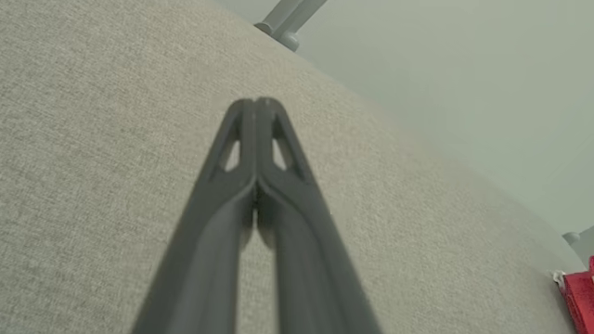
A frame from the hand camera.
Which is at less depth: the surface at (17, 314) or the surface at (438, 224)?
the surface at (17, 314)

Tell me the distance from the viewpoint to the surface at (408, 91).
0.895 meters

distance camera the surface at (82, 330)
0.178 meters

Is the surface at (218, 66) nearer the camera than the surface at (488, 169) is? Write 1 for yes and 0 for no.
1

